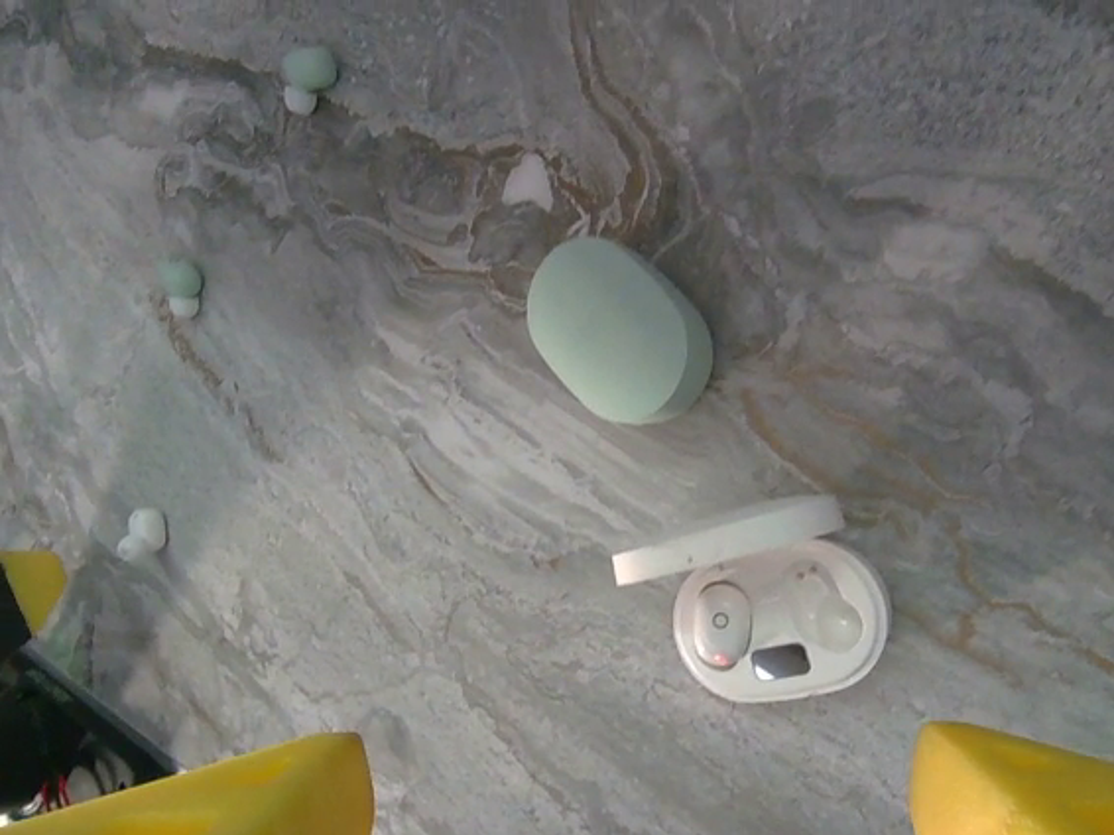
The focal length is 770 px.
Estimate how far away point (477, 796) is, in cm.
28.0
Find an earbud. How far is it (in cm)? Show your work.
Pixel: (723, 611)
Edge pixels: (722, 583), (722, 668)
Size in the image = 668 - 583 = 85 px
Actual size ≈ 2.2 cm
Depth = focal length * actual size / size in the image = 770 * 2.2 / 85 = 19.9 cm
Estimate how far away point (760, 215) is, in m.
0.22
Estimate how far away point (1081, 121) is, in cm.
17.9
